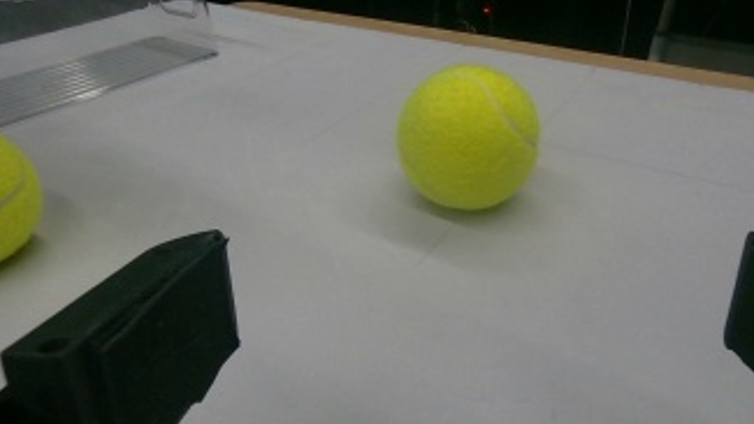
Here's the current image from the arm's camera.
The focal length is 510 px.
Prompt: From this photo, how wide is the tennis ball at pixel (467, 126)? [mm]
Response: 60

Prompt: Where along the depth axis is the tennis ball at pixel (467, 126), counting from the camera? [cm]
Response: 20.5

